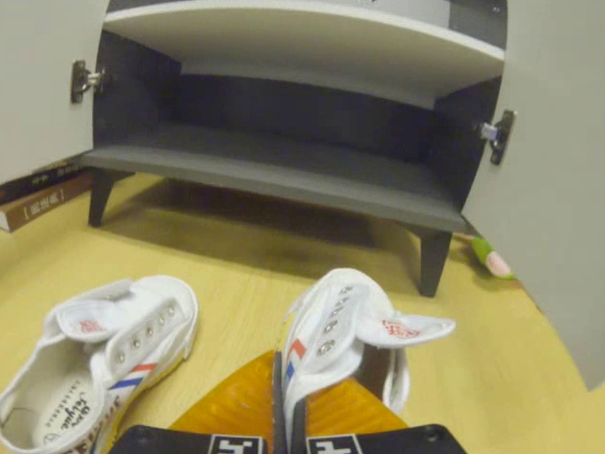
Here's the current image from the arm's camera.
Q: What's the camera depth reading for point column 502, row 144?
A: Roughly 236 mm from the viewpoint.
Q: Please determine whether point column 206, row 341 is closer to the camera than point column 241, row 301. True or false?
A: True.
Q: What depth does the camera see point column 262, row 450 at?
A: Close to 60 mm.
Q: quick q: point column 33, row 320 under 100 mm from the cam? True or false?
A: False.
Q: In the actual world, point column 502, row 144 is how far from point column 241, row 301?
A: It comes to 314 mm.
Q: Give me the depth of point column 369, row 85.
A: Depth: 451 mm.
Q: Estimate depth: point column 205, row 298.
A: Point column 205, row 298 sits about 295 mm away.
